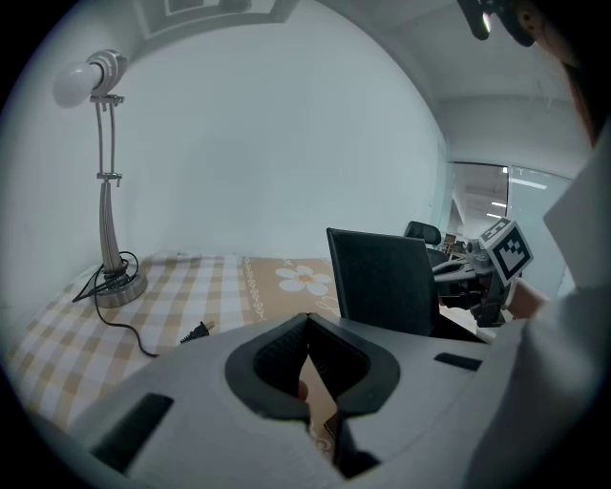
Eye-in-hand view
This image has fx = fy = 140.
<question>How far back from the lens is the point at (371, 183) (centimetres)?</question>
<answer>69.9</answer>
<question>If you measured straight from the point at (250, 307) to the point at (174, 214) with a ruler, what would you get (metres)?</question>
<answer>0.374</answer>
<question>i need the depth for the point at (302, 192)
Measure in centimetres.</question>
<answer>53.0</answer>
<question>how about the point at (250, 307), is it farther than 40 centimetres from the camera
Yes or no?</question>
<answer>No</answer>
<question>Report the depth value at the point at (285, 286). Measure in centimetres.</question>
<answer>37.5</answer>
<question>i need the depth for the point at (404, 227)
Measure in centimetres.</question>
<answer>101.0</answer>
